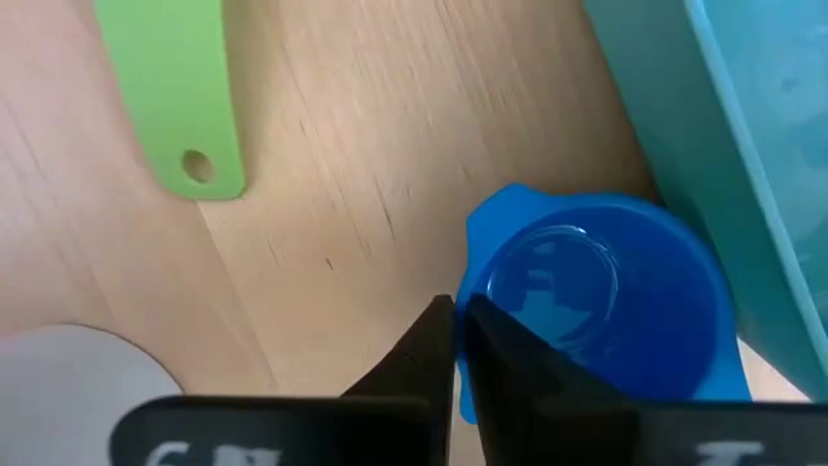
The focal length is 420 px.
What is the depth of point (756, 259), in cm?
8.6
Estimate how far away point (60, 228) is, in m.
0.141
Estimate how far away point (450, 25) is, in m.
0.121
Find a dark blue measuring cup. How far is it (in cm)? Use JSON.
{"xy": [590, 264], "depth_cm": 12.6}
